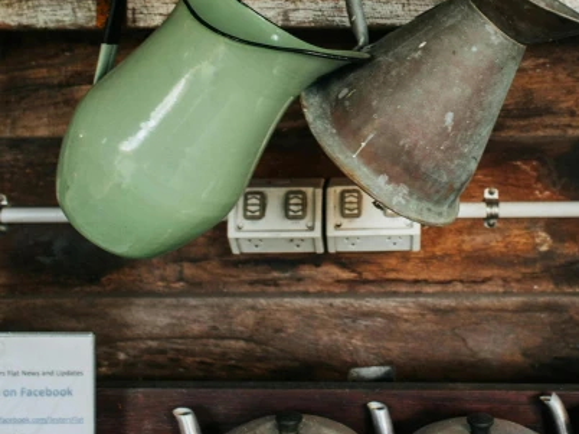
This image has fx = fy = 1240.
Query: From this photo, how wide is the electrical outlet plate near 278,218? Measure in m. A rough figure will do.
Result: 0.12m
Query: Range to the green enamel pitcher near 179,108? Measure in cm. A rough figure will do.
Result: 115cm
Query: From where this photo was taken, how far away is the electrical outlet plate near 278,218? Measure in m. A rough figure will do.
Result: 1.47m
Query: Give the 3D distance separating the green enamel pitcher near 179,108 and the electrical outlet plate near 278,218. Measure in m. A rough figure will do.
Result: 0.36m
